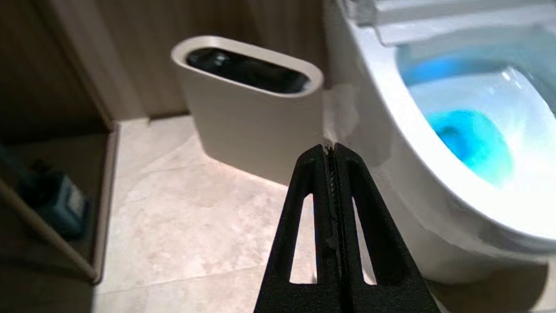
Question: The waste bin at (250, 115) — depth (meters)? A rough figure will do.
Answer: 0.86 meters.

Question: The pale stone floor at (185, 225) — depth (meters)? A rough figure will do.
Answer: 0.97 meters.

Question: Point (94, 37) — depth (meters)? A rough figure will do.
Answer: 0.97 meters.

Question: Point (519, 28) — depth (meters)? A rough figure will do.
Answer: 0.69 meters.

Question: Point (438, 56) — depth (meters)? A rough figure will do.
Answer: 0.73 meters.

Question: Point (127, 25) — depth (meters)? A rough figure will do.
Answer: 0.96 meters.

